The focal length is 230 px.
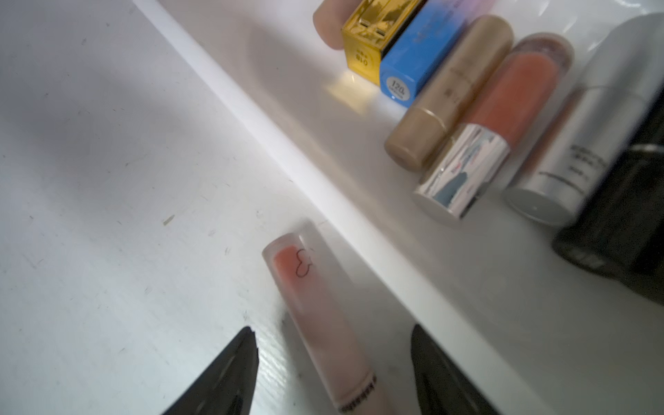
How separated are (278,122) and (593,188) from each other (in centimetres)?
13.4

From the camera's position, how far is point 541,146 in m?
0.090

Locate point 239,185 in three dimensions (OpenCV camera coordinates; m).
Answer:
(-0.050, -0.010, 0.126)

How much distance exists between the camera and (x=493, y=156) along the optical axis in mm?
88

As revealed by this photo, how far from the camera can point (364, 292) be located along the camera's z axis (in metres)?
0.105

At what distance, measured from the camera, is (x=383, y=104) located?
11.8 centimetres

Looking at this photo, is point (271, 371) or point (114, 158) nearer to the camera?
point (271, 371)

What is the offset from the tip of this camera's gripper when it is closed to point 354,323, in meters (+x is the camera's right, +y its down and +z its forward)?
(0.009, -0.002, 0.008)

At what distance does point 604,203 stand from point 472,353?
69mm

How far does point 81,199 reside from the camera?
14.7cm

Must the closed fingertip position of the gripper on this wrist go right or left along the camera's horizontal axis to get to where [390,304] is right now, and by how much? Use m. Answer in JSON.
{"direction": "right", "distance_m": 0.025}

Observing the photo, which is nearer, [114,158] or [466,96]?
[466,96]

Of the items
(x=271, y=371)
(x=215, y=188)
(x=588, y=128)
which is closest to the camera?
(x=588, y=128)

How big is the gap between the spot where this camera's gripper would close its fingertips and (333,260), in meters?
0.030

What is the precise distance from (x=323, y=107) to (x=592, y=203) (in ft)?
0.382

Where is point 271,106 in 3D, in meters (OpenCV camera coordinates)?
(-0.034, -0.052, 0.131)

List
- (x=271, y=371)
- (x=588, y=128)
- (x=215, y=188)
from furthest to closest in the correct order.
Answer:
1. (x=215, y=188)
2. (x=271, y=371)
3. (x=588, y=128)

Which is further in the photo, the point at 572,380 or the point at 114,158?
the point at 114,158

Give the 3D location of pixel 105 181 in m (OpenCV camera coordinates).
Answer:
(-0.143, -0.014, 0.146)

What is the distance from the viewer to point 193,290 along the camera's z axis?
0.396 ft

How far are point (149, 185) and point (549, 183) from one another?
0.194 metres

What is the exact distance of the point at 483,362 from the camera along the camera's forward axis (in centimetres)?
9.1

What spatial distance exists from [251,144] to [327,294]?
0.278 feet

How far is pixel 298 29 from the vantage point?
0.449 ft

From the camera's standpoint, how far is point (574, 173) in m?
0.082

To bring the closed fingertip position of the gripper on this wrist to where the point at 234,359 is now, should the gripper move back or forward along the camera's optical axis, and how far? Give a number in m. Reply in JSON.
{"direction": "back", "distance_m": 0.019}
